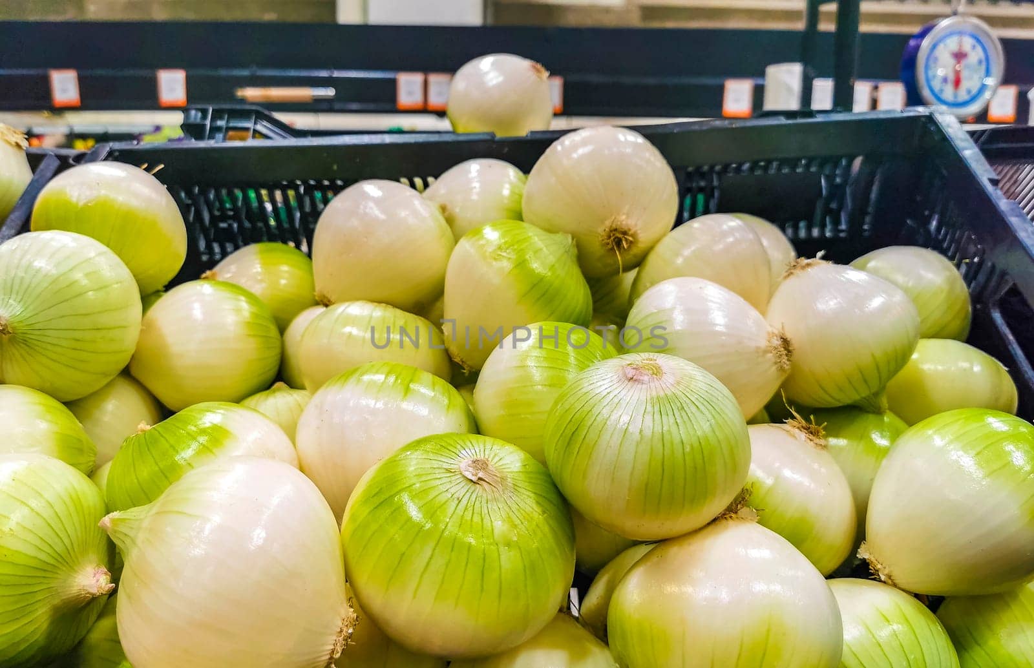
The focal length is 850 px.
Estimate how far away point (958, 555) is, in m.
0.38
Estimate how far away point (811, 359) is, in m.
0.47
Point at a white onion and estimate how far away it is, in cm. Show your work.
Position in the image: (646, 446)
Opposite edges: (547, 427), (748, 464)
Span in the image = √((748 − 547)² + (464 − 427)²) = 204 px
True span ≈ 8.5 cm
Distance = focal length × true span ÷ span in the image = 850 × 8.5 ÷ 204 = 35.4 cm
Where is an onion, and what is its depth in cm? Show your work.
Position in the image: (459, 546)
Opposite edges: (346, 511), (569, 579)
Span in the image = √((569 − 346)² + (579 − 511)²) = 233 px
True span ≈ 9.5 cm
Distance = focal length × true span ÷ span in the image = 850 × 9.5 ÷ 233 = 34.7 cm
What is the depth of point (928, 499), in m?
0.39
